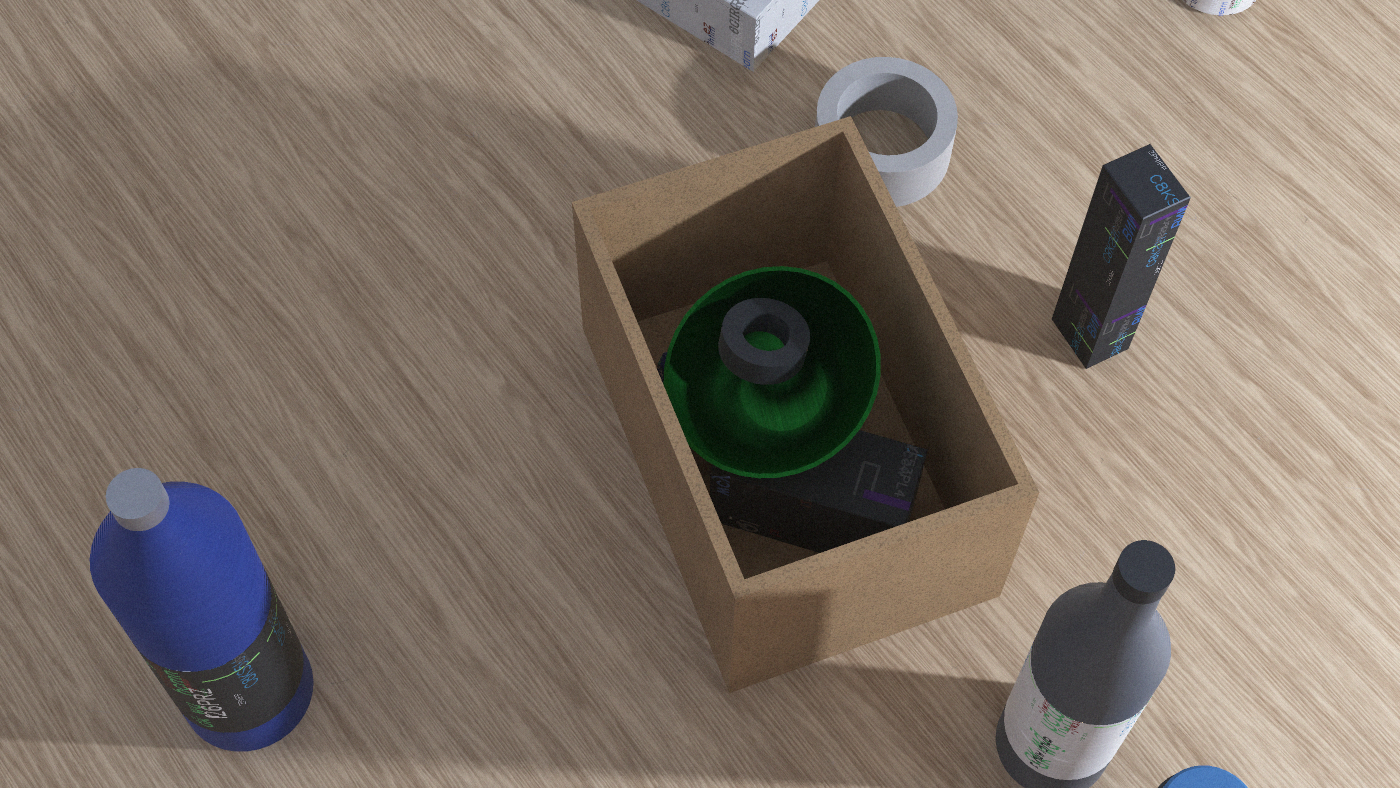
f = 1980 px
The range from the camera to the surface at (814,201) is 4.6 feet.
The photo places the surface at (1062,768) at a depth of 4.1 feet.
The camera sees the surface at (671,62) at a depth of 5.2 feet.
In this photo, of the surface at (919,725) and the bottle seen at (1088,674), the one closer to the camera is the bottle seen at (1088,674).
The z-distance from the camera to the box seen at (1119,254) is 4.3 feet.
